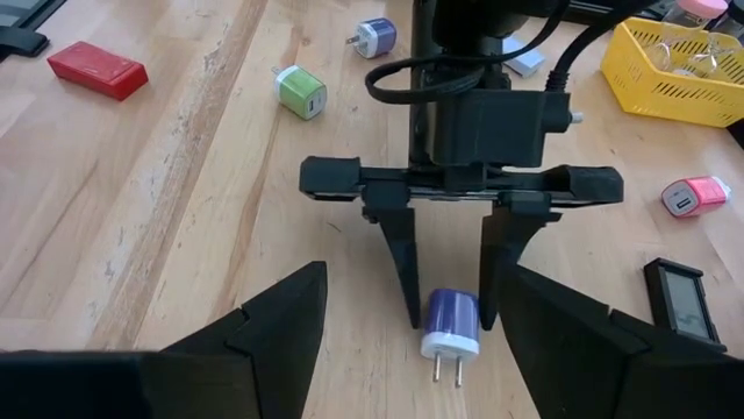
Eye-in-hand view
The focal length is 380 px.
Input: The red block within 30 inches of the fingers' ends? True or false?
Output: true
